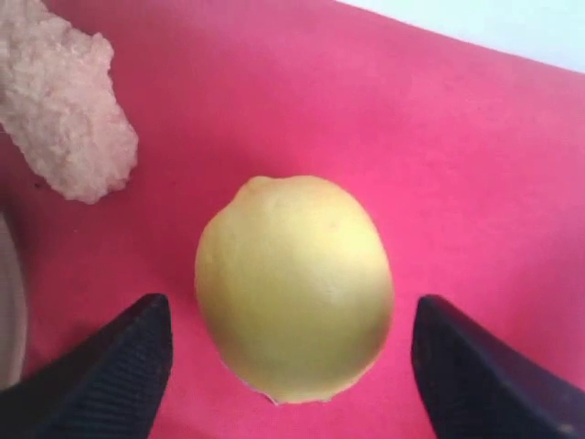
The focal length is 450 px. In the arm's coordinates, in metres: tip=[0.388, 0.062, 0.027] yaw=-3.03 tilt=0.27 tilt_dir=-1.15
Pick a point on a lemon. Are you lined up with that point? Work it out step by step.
Lemon: at (292, 274)
Spot straight below the gripper: (296, 327)
Error right in the image ≈ -0.001 m
Error up in the image ≈ 0.017 m
Image right, in the arm's axes = (cos(yaw), sin(yaw)) = (cos(-3.03), sin(-3.03)) = (-0.994, -0.111)
Image up, in the arm's axes = (-sin(yaw), cos(yaw)) = (0.111, -0.994)
Move = error right * image right + error up * image up = -0.001 * (-0.994, -0.111) + 0.017 * (0.111, -0.994) = (0.003, -0.017) m
New position = tip + move = (0.388, 0.062) + (0.003, -0.017) = (0.391, 0.045) m
Length of the move = sqrt(0.003^2 + (-0.017)^2) = 0.017 m
Lined up (within 0.02 m)? 0.017 < 0.02, so yes
